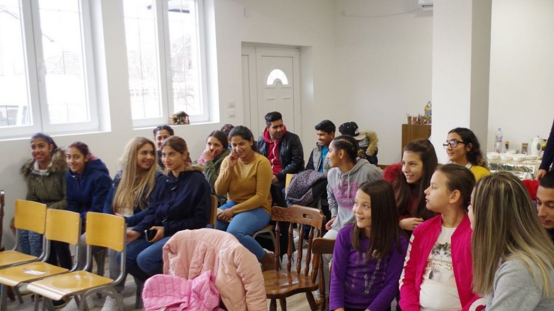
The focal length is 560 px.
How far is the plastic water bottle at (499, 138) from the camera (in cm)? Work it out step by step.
Edges: (499, 127), (498, 152)
Physical span: about 30.3 cm
Apparent span = sqrt((499 - 498)^2 + (152 - 127)^2) = 25 px
Depth = focal length * physical span / apparent span = 560 * 30.3 / 25 = 678.7 cm
